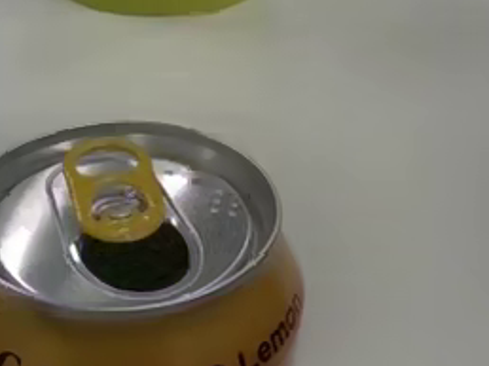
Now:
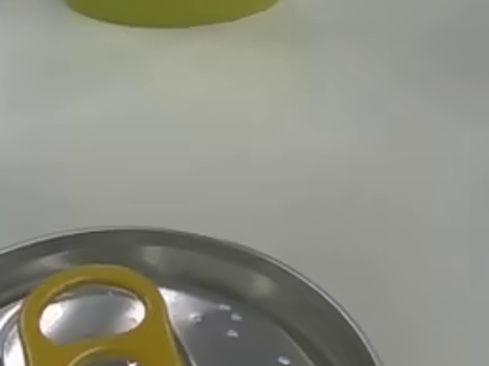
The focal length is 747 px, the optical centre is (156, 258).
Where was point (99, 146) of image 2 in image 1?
[93, 116]
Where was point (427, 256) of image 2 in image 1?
[369, 208]
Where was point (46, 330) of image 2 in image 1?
[80, 171]
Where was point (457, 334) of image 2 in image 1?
[388, 267]
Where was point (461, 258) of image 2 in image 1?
[397, 210]
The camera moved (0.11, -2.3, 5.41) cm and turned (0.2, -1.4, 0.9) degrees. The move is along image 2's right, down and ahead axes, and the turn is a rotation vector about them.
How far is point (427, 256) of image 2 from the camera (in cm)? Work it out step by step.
Same point in image 1: (369, 208)
Lens distortion: small
Without the rotation = (369, 208) rotated by (-0.2, 1.4, -0.9) degrees = (388, 207)
Disparity in y = 207 - 256 = -49 px
Pixels from centre = 207 - 258 = -51 px
Depth = (focal length × move down - pixels from centre × move ahead) / disparity = (747 × (-2.3) - (-51) × 5.41) / (-49) = (-1718.1 - (-275.91)) / (-49) = -1442.19 / (-49) = 29.4 cm
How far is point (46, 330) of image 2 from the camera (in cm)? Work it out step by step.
Same point in image 1: (80, 171)
Lens distortion: small
Without the rotation = (80, 171) rotated by (-0.2, 1.4, -0.9) degrees = (97, 175)
Disparity in y = 175 - 330 = -155 px
Pixels from centre = 175 - 258 = -83 px
Depth = (focal length × move down - pixels from centre × move ahead) / disparity = (747 × (-2.3) - (-83) × 5.41) / (-155) = (-1718.1 - (-449.03)) / (-155) = -1269.07 / (-155) = 8.2 cm
